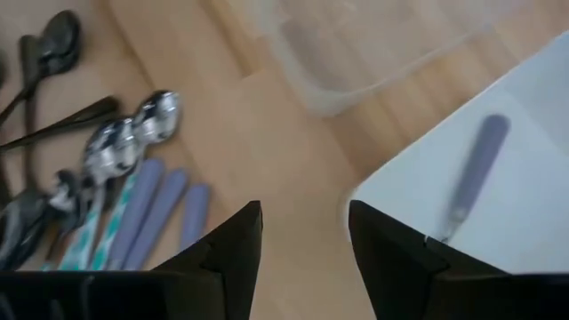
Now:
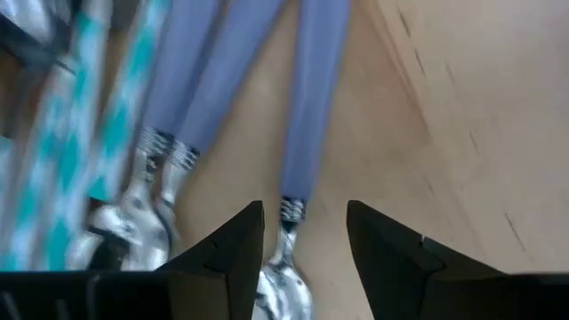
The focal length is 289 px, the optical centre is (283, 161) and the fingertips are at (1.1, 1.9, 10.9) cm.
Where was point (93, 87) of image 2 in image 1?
[91, 239]
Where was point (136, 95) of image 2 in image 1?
[110, 242]
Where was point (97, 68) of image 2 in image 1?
[94, 230]
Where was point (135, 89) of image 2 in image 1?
[110, 239]
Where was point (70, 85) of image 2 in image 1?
[81, 238]
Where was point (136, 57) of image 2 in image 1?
[112, 224]
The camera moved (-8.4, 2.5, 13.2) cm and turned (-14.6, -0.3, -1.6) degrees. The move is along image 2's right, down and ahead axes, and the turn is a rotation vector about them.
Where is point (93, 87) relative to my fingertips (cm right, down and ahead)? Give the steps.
Same point in image 1: (91, 239)
Lens distortion: small
Corrected for the turn = (91, 239) rotated by (14.6, 0.3, 1.6) degrees = (98, 158)
Shift in y = 158 − 87 = 71 px
Pixels from centre = 158 − 161 = -3 px
Depth = (focal length × move down − pixels from centre × move ahead) ÷ shift = (289 × 2.5 − (-3) × 13.2) ÷ 71 = (722.5 − (-39.6)) ÷ 71 = 762.1 ÷ 71 = 10.7 cm
Right of the camera = (x − centre x) × depth ÷ focal length = (93 − 283) × 10.7 ÷ 289 = -7.0 cm
Down from the camera = (y − centre y) × depth ÷ focal length = (87 − 161) × 10.7 ÷ 289 = -2.7 cm
From the fingertips = (right, down, depth) − fingertips = (-7.0, -2.7, 10.7) − (1.1, 1.9, 10.9) = (-8.1, -4.6, -0.2) cm
Between the fingers? no
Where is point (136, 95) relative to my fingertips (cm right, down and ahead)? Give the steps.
Same point in image 1: (110, 242)
Lens distortion: small
Corrected for the turn = (110, 242) rotated by (14.6, 0.3, 1.6) degrees = (117, 162)
Shift in y = 162 − 95 = 67 px
Pixels from centre = 162 − 161 = 1 px
Depth = (focal length × move down − pixels from centre × move ahead) ÷ shift = (289 × 2.5 − 1 × 13.2) ÷ 67 = (722.5 − 13.2) ÷ 67 = 709.3 ÷ 67 = 10.6 cm
Right of the camera = (x − centre x) × depth ÷ focal length = (136 − 283) × 10.6 ÷ 289 = -5.4 cm
Down from the camera = (y − centre y) × depth ÷ focal length = (95 − 161) × 10.6 ÷ 289 = -2.4 cm
From the fingertips = (right, down, depth) − fingertips = (-5.4, -2.4, 10.6) − (1.1, 1.9, 10.9) = (-6.5, -4.3, -0.3) cm
Between the fingers? no
